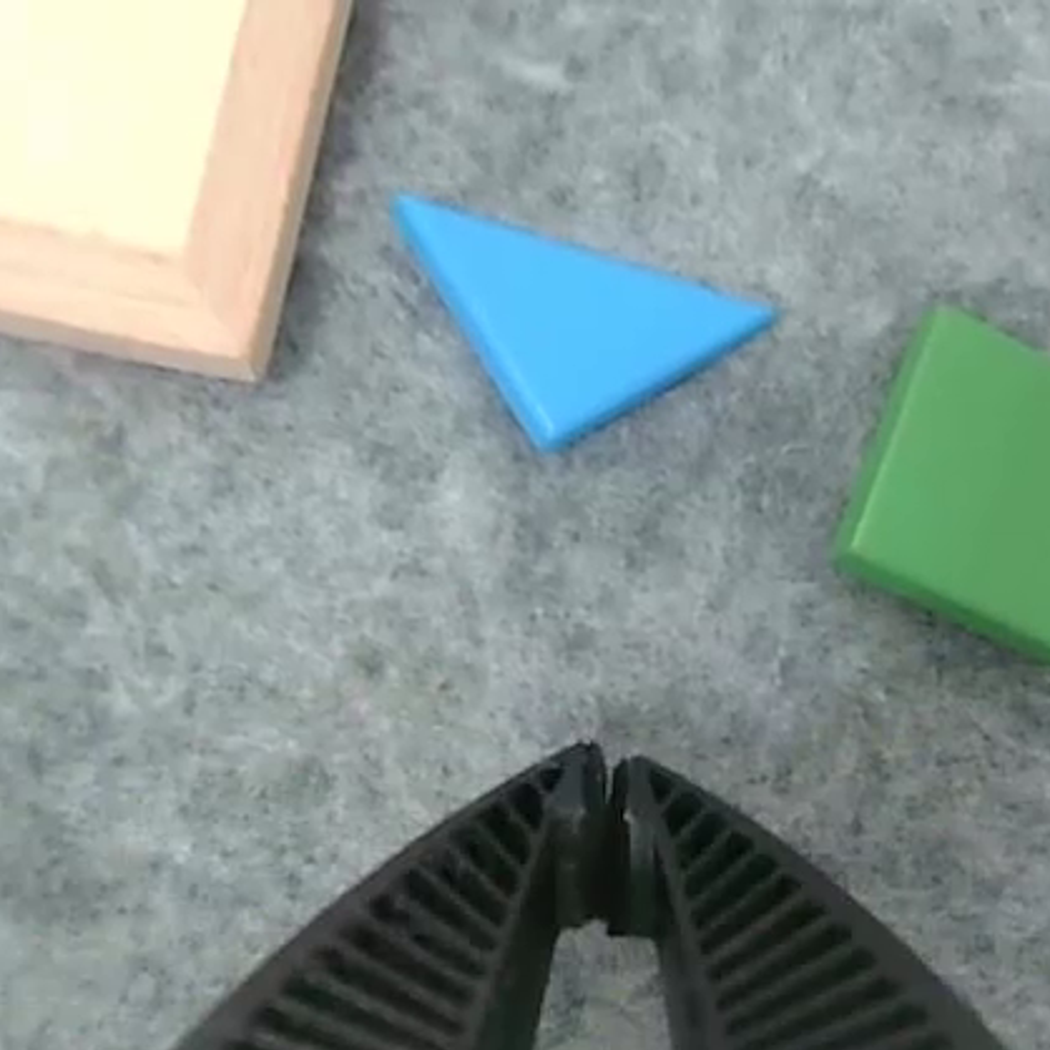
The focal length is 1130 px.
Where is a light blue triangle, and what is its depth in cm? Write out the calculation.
Location: (573, 330)
Edges: (530, 439), (587, 249)
Apparent size = sqrt((587 - 530)**2 + (439 - 249)**2) = 198 px
Physical size ~ 2.4 cm
Depth = focal length * physical size / apparent size = 1130 * 2.4 / 198 = 13.7 cm
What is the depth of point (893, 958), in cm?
9.3
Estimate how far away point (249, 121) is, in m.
0.130
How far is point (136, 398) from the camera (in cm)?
13.3
